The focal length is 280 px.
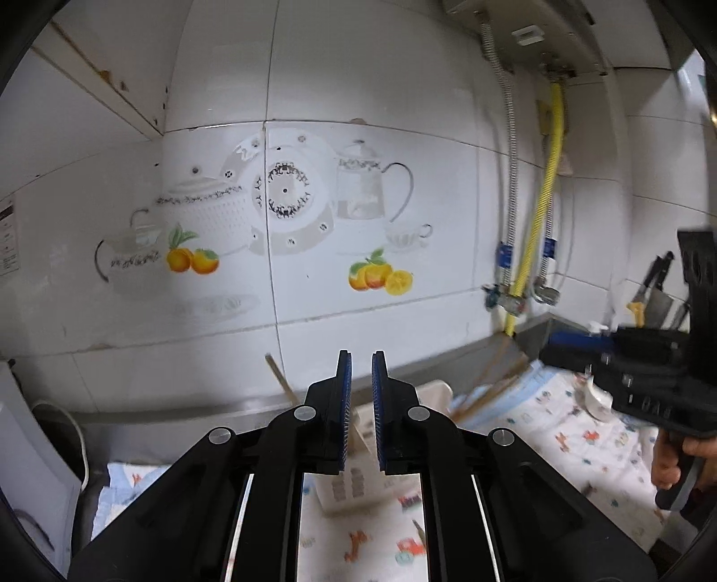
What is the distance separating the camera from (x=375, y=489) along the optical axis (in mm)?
270

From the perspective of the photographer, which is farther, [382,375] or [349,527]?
[349,527]

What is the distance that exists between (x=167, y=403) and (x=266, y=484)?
370mm

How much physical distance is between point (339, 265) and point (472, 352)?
30.1 cm

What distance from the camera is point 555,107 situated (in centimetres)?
32.0

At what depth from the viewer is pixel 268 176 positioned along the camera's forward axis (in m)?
0.282

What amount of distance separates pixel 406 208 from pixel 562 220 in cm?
47.0

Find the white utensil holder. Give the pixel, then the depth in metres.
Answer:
[358, 485], 0.256 metres

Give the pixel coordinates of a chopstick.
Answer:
[280,378]

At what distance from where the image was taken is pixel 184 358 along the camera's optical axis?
0.294 metres

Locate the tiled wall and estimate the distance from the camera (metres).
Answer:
(313, 201), 0.312 metres

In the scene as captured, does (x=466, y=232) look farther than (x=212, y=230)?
Yes

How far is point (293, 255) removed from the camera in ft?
1.052

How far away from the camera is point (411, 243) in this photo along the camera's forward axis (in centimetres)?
38.2

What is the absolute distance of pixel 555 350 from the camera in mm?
145

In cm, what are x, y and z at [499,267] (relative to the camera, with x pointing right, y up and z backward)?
(25.1, 4.1, -45.8)

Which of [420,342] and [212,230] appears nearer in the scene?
[212,230]

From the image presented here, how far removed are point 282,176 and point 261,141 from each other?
0.050 meters

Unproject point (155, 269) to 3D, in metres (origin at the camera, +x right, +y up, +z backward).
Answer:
(-0.237, 0.023, -0.254)

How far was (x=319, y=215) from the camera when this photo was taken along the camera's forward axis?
320mm
